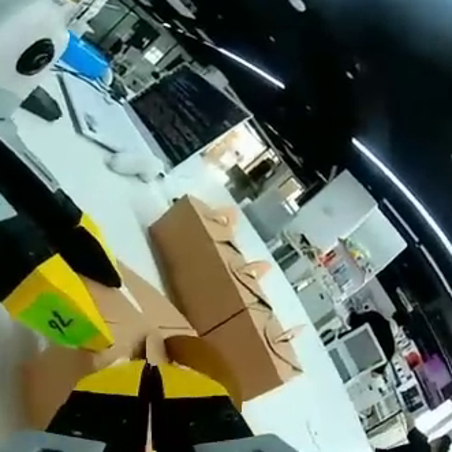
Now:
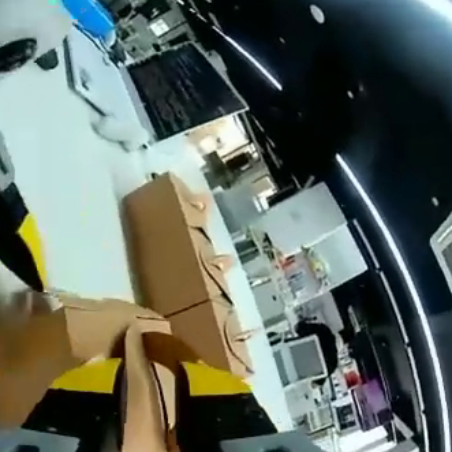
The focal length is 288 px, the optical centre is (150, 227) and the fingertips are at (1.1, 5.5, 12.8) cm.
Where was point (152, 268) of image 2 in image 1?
[188, 289]
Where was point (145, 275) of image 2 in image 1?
[183, 297]
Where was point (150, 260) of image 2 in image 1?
[185, 282]
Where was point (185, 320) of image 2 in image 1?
[224, 331]
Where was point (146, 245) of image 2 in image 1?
[178, 268]
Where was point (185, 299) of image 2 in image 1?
[223, 313]
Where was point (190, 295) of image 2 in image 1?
[228, 308]
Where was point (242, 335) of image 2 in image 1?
[284, 335]
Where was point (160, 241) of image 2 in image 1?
[190, 261]
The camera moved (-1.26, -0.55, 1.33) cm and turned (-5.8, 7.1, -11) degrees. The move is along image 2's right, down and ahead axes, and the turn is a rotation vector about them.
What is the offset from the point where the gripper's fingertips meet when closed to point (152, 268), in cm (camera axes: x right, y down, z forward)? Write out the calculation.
In image 1: (188, 289)
Lens distortion: small
Without the rotation = (188, 289) rotated by (5.8, -7.1, 11) degrees = (142, 261)
Shift in x = 142 - 152 = -10 px
Pixels from centre = 142 - 150 = -8 px
Depth = (focal length × move right - pixels from centre × move ahead) / shift = (288 × (-1.26) - (-8) × 1.33) / (-10) = (-362.88 - (-10.64)) / (-10) = -352.24 / (-10) = 35.2 cm
Right of the camera = (x - centre x) × depth / focal length = (152 - 150) × 35.2 / 288 = 0.2 cm
Down from the camera = (y - centre y) × depth / focal length = (268 - 227) × 35.2 / 288 = 5.0 cm
From the fingertips = (right, down, depth) - fingertips = (0.2, 5.0, 35.2) - (1.1, 5.5, 12.8) = (-0.9, -0.5, 22.4) cm
If I closed now, would that point be between the fingertips? no
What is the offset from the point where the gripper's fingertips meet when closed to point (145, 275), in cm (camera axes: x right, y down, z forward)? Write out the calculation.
In image 1: (183, 297)
Lens distortion: small
Without the rotation = (183, 297) rotated by (5.8, -7.1, 11) degrees = (136, 268)
Shift in x = 136 - 145 = -9 px, too small to triangulate
Depth by eye ≈ 36.0 cm
Right of the camera = (x - centre x) × depth / focal length = (145 - 150) × 36.0 / 288 = -0.6 cm
Down from the camera = (y - centre y) × depth / focal length = (275 - 227) × 36.0 / 288 = 6.0 cm
From the fingertips = (right, down, depth) - fingertips = (-0.6, 6.0, 36.0) - (1.1, 5.5, 12.8) = (-1.7, 0.5, 23.2) cm
If I closed now, would that point be between the fingertips? no
